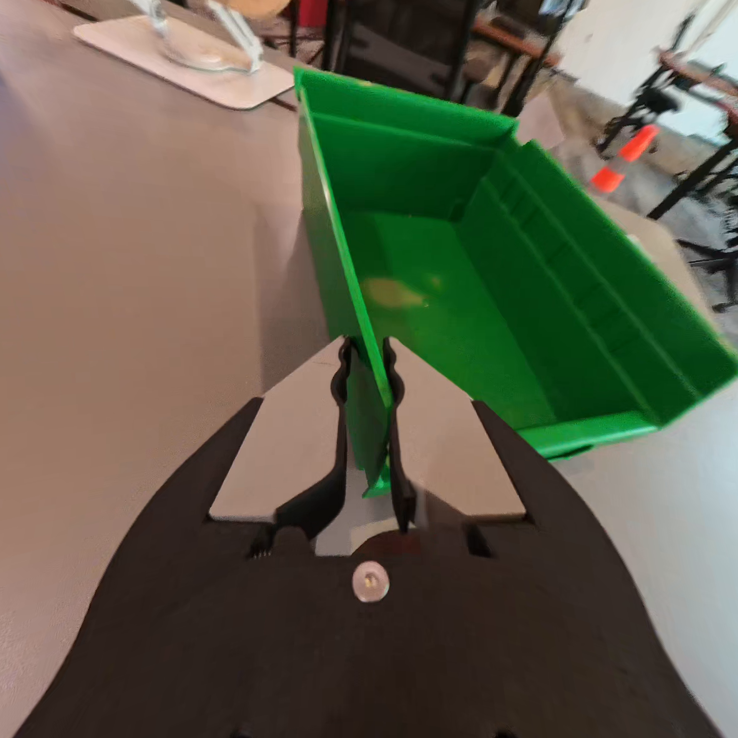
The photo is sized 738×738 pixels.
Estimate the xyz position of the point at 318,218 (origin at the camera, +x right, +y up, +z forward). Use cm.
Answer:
(-3.2, 9.6, 19.9)

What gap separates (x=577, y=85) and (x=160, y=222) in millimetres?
7214

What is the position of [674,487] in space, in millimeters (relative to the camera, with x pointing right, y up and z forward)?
(240, -93, 244)

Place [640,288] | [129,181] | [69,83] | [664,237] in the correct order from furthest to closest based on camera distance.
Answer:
[664,237], [69,83], [129,181], [640,288]

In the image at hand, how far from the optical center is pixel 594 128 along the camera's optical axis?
3.83 meters

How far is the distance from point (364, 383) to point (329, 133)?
242 millimetres

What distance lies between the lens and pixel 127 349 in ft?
0.63

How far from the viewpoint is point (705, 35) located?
4.19 m

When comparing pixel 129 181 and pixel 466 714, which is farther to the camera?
pixel 129 181

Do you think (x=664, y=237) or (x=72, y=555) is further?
(x=664, y=237)

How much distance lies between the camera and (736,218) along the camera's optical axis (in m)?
2.44

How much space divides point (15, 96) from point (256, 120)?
0.708 ft

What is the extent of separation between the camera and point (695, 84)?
2677 millimetres

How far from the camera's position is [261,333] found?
0.731 ft

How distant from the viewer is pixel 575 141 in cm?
335.0

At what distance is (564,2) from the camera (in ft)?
3.70

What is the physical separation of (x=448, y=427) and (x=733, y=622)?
0.28 metres

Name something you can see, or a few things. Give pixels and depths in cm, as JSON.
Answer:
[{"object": "green bin", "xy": [559, 319], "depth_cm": 25.0}]
